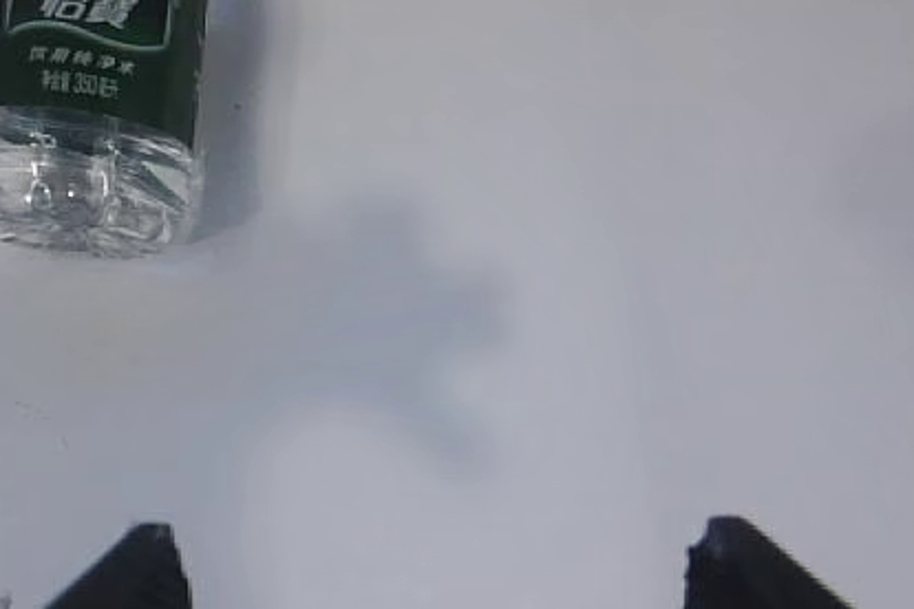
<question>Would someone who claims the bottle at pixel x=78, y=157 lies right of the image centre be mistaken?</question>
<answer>yes</answer>
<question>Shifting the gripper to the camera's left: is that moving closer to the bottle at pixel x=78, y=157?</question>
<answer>yes</answer>
